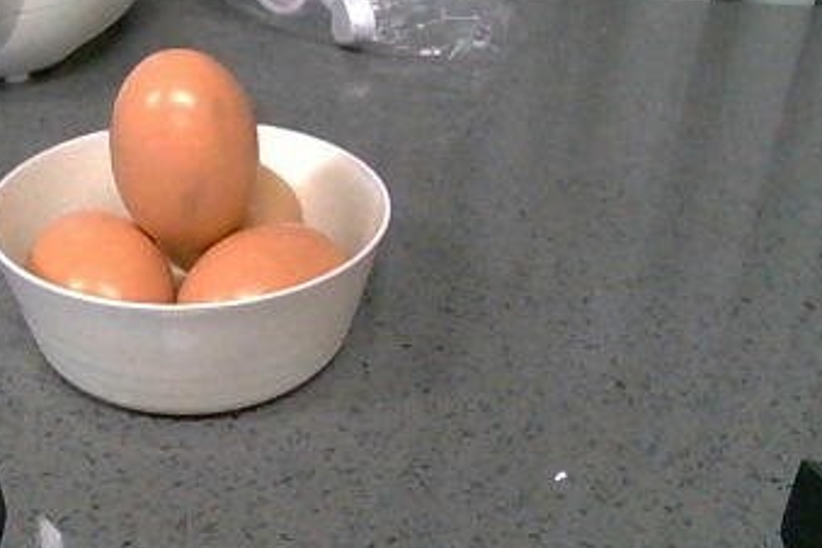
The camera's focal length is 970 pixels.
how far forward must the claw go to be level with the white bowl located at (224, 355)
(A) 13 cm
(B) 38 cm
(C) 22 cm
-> A
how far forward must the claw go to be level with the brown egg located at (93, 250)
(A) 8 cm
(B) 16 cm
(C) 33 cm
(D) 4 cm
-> B
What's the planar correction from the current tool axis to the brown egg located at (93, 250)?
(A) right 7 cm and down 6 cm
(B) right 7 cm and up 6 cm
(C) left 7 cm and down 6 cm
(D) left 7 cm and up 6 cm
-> C
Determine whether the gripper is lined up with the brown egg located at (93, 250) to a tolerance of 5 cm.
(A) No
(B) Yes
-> A
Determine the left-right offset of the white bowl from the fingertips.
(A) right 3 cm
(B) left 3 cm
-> B
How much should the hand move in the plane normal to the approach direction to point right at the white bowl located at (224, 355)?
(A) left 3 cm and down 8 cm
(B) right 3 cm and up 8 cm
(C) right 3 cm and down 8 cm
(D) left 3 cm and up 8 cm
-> A
